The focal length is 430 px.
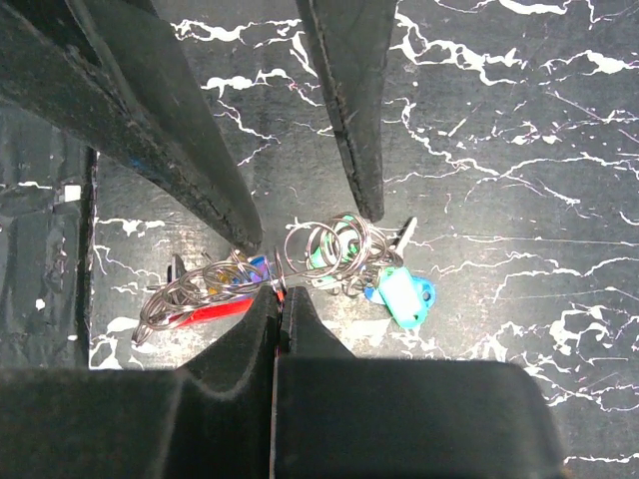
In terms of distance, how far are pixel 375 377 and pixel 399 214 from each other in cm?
26.5

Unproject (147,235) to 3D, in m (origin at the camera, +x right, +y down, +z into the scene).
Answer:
(-0.112, -0.003, 0.276)

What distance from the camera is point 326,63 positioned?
0.08 metres

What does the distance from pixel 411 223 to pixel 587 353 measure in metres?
0.15

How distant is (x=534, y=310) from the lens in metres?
0.30

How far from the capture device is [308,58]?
28.9cm

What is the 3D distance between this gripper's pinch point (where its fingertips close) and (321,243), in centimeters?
13.7

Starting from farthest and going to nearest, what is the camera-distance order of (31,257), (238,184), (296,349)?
(31,257)
(238,184)
(296,349)

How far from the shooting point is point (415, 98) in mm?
295

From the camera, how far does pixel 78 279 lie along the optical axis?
0.897 ft

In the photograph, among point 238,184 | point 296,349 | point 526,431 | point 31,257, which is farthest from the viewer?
point 31,257

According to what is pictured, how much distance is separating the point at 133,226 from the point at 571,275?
29.8cm

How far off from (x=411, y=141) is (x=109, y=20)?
243 millimetres

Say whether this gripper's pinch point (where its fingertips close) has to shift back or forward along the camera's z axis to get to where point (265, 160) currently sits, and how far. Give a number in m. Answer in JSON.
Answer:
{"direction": "forward", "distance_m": 0.136}

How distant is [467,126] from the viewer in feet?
0.98

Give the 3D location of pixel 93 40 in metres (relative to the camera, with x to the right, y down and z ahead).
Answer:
(-0.035, -0.031, 0.066)

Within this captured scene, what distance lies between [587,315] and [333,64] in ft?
0.99

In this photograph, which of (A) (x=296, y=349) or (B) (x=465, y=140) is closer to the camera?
(A) (x=296, y=349)

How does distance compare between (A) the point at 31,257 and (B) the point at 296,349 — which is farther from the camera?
(A) the point at 31,257

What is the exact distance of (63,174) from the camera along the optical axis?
274mm

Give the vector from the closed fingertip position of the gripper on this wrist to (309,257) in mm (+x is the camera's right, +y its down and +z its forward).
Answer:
(5, -7, 135)

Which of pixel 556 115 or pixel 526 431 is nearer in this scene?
pixel 526 431

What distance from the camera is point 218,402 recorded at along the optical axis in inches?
1.71

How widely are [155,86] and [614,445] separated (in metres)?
0.36

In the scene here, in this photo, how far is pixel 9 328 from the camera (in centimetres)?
26.9

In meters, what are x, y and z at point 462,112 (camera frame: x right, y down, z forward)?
(0.097, -0.087, 0.298)

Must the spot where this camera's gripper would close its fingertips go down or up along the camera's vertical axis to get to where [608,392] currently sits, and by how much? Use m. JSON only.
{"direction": "down", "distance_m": 0.087}
